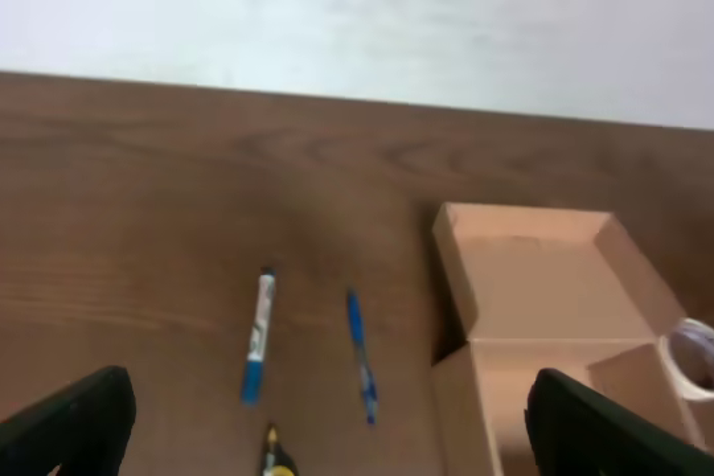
Q1. Going by the picture, should the box @ (569, 308) be shifted right or left to make it less off-centre?
A1. left

Q2. For the quickest grab of the box @ (569, 308), should the gripper parked at the right or left edge of the picture be used?
A2. right

